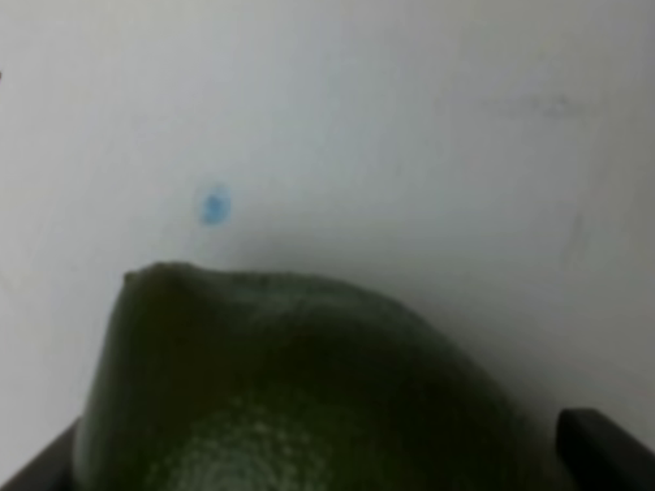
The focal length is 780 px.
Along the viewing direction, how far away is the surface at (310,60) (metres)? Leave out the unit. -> 0.115
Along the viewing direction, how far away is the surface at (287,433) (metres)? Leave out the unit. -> 0.078
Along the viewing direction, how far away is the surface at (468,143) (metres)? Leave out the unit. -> 0.117
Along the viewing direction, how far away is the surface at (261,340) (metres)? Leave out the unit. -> 0.084
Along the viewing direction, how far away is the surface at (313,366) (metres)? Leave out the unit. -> 0.082
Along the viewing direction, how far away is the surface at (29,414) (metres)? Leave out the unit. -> 0.129
